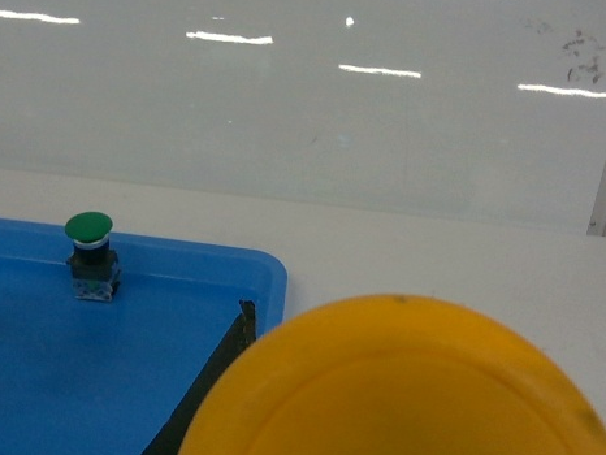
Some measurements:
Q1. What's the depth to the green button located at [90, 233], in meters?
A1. Roughly 0.424 m.

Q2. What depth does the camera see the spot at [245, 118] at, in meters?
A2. Roughly 0.634 m.

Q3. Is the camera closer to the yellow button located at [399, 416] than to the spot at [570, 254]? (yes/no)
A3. Yes.

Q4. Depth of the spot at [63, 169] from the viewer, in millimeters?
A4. Roughly 657 mm.

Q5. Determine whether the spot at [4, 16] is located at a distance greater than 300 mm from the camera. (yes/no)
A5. Yes.

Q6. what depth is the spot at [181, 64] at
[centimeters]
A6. Roughly 61.7 cm.

